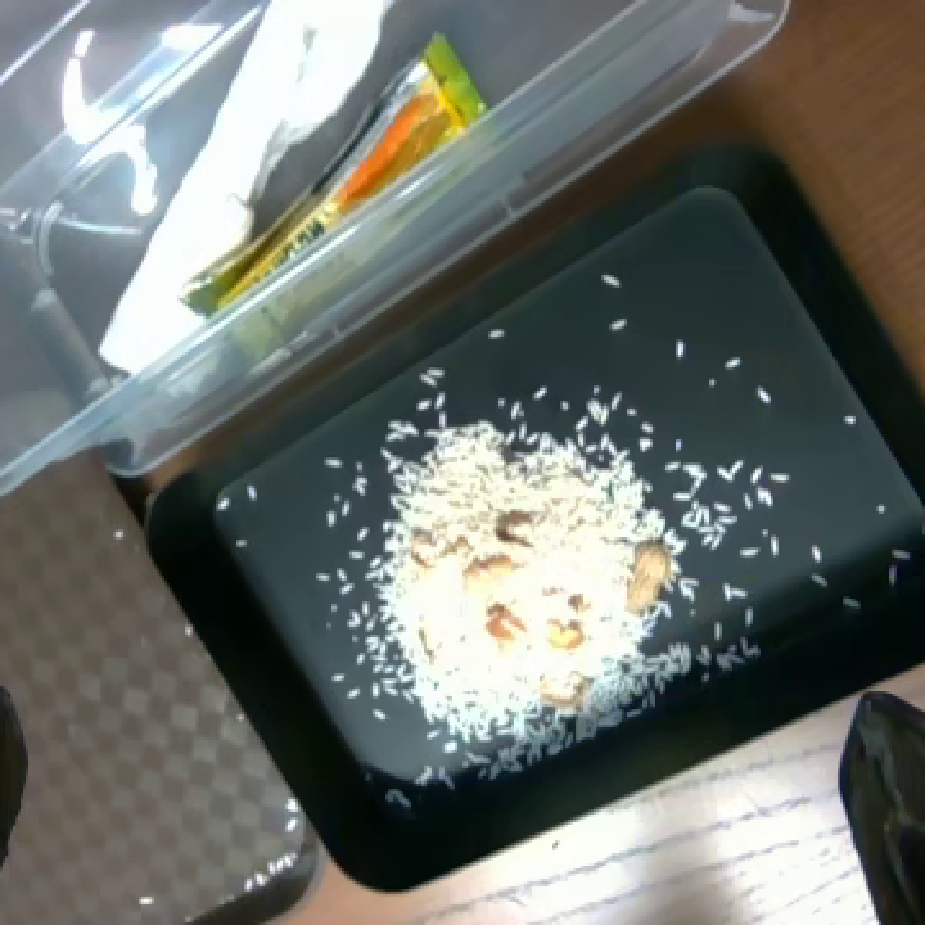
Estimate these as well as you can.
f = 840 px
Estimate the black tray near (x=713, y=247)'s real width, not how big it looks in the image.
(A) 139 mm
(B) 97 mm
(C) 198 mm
C

